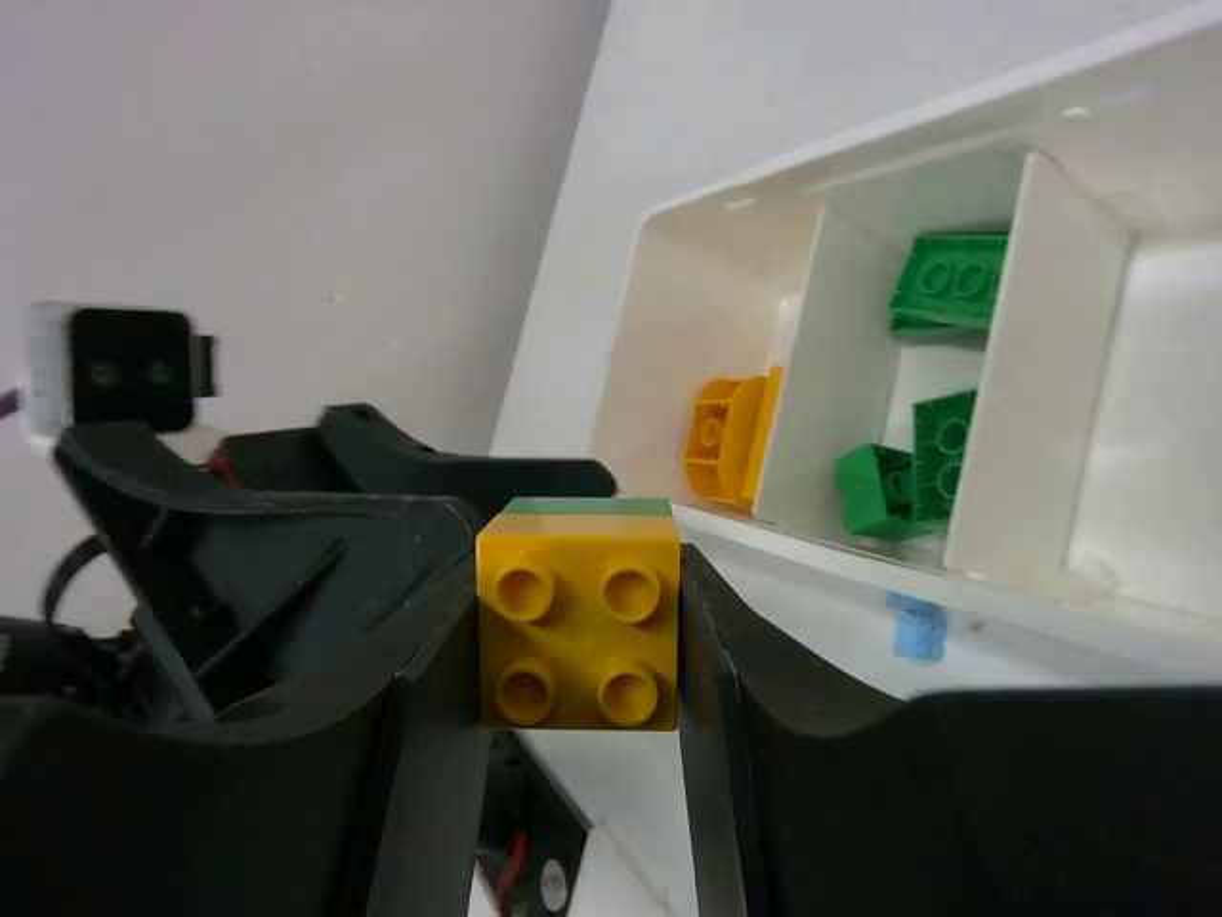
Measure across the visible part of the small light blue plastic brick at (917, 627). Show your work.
Actual size ≈ 1.8 cm
Endpoints: (896, 626), (945, 630)
Size in the image = √((945 - 896)² + (630 - 626)²) = 49 px
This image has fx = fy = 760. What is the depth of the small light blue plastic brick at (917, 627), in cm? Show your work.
Distance = focal length × actual size / size in the image = 760 × 1.8 / 49 = 27.9 cm
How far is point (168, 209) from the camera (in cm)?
63.3
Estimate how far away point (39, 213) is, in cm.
59.3
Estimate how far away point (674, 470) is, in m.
0.382
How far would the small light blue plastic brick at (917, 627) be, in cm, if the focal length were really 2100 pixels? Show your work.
Distance = focal length × actual size / size in the image = 2100 × 1.8 / 49 = 77.1 cm
